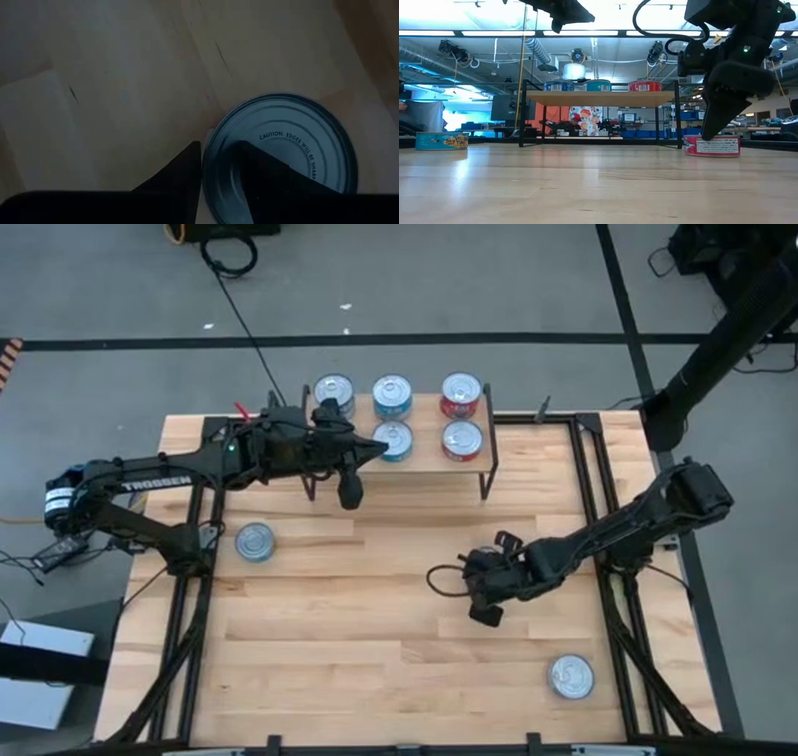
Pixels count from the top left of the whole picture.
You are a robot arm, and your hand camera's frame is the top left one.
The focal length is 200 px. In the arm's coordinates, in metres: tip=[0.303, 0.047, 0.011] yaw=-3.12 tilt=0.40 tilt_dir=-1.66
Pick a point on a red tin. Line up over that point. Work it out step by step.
Red tin: pixel (284, 154)
Where the gripper would land: (219, 146)
Error right in the image ≈ 0.033 m
Error up in the image ≈ -0.004 m
Image right, in the arm's axes = (cos(yaw), sin(yaw)) = (cos(-3.12), sin(-3.12)) = (-1.000, -0.022)
Image up, in the arm's axes = (-sin(yaw), cos(yaw)) = (0.022, -1.000)
Move = error right × image right + error up × image up = 0.033 × (-1.000, -0.022) + (-0.004) × (0.022, -1.000) = (-0.033, 0.003) m
Goal = tip + move = (0.303, 0.047) + (-0.033, 0.003) = (0.270, 0.050) m
Distance to move = √((-0.033)² + 0.003²) = 0.033 m
Already lined up (within 0.02 m)? 0.033 ≥ 0.02, so no
